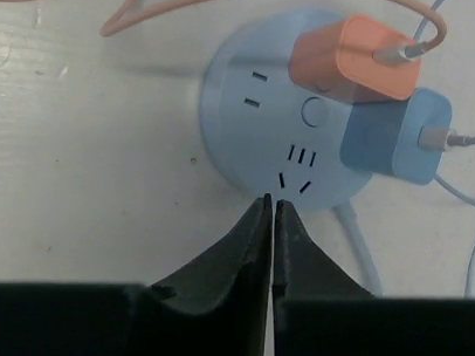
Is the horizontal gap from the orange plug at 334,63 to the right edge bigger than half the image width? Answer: no
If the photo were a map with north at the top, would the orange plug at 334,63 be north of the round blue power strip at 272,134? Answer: yes
